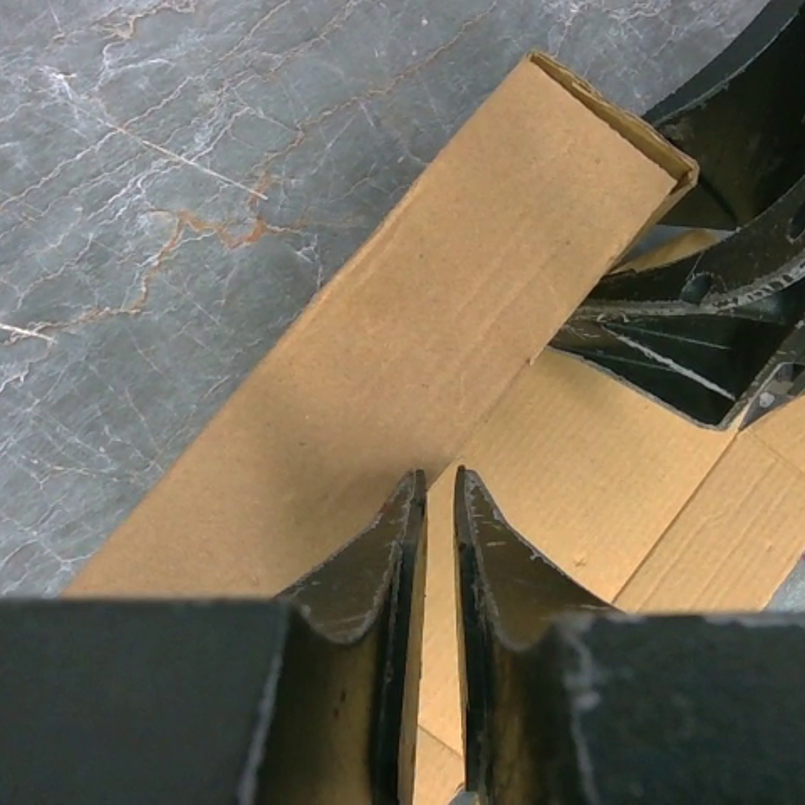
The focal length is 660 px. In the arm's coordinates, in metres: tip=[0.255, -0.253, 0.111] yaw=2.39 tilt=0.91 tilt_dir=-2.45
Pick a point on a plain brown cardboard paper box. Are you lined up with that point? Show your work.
Plain brown cardboard paper box: pixel (540, 193)
Spot straight below the gripper: (436, 489)
Error right in the image ≈ 0.027 m
Error up in the image ≈ 0.071 m
Image right, in the arm's axes = (cos(yaw), sin(yaw)) = (cos(2.39), sin(2.39)) = (-0.731, 0.683)
Image up, in the arm's axes = (-sin(yaw), cos(yaw)) = (-0.683, -0.731)
Move = error right × image right + error up × image up = 0.027 × (-0.731, 0.683) + 0.071 × (-0.683, -0.731) = (-0.068, -0.033) m
New position = tip + move = (0.255, -0.253) + (-0.068, -0.033) = (0.187, -0.286) m
Distance to move = √((-0.068)² + (-0.033)²) = 0.076 m
Lined up (within 0.02 m)? 0.076 ≥ 0.02, so no
